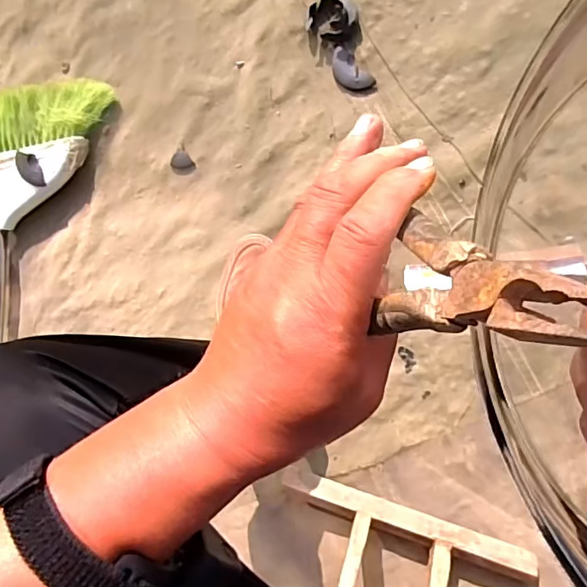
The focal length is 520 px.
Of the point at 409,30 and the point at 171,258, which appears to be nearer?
the point at 409,30

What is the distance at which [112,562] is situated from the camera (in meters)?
0.220

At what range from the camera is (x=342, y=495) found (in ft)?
2.254

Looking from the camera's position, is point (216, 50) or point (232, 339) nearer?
point (232, 339)

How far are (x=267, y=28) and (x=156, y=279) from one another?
1.228 feet

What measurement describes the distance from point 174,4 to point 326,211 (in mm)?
612

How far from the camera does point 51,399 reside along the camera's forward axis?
316 mm

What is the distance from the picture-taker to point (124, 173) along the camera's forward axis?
0.737 meters

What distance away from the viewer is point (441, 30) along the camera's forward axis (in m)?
0.626

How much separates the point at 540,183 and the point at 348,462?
42.4 centimetres

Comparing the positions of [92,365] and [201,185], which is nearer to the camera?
[92,365]

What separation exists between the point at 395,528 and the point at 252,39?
2.167 feet

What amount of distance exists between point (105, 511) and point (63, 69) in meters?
0.701

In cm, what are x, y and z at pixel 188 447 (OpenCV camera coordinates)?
(-4.6, 6.8, 22.9)

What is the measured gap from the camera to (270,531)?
2.389 feet

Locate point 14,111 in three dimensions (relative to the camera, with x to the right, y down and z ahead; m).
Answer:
(-0.395, -0.257, 0.717)

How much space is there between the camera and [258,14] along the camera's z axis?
665mm

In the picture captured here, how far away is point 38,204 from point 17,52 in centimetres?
22.5

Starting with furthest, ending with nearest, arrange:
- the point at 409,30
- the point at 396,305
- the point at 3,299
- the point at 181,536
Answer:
the point at 3,299
the point at 409,30
the point at 181,536
the point at 396,305

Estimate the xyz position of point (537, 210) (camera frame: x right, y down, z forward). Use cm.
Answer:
(27.7, -9.5, 59.3)

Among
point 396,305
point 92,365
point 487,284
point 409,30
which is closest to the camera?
point 487,284

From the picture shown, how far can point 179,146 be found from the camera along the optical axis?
0.712 metres

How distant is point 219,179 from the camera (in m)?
0.710
